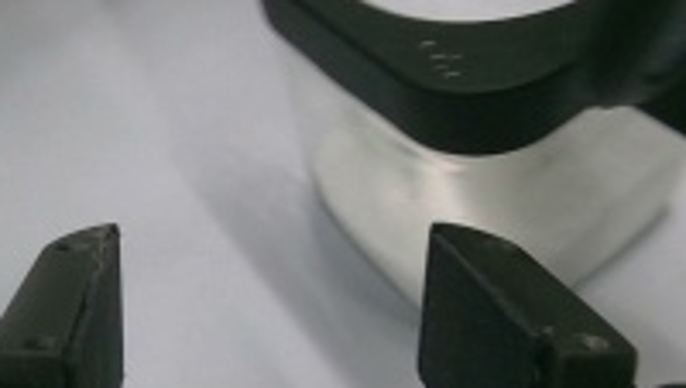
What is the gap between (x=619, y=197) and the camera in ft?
0.61

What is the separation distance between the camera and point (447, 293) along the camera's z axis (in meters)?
0.10

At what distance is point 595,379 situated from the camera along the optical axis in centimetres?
7.6

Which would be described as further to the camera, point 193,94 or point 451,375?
point 193,94

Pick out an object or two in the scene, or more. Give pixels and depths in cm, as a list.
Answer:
- jar (481, 53): 11.9 cm

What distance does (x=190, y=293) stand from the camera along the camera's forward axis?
0.649 ft

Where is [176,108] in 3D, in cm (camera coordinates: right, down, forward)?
(-5.5, -2.8, 24.4)

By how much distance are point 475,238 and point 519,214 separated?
0.09m

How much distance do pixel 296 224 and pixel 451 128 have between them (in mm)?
95

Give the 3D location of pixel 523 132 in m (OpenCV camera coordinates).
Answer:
(0.027, -0.009, 0.121)

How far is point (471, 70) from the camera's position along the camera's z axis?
0.12 meters

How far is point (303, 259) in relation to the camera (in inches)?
7.90

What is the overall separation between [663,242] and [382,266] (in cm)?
6.6

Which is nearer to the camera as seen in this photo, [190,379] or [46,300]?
[46,300]

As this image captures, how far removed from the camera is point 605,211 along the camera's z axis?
0.607ft

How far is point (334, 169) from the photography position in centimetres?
21.0

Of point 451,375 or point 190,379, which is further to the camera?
point 190,379
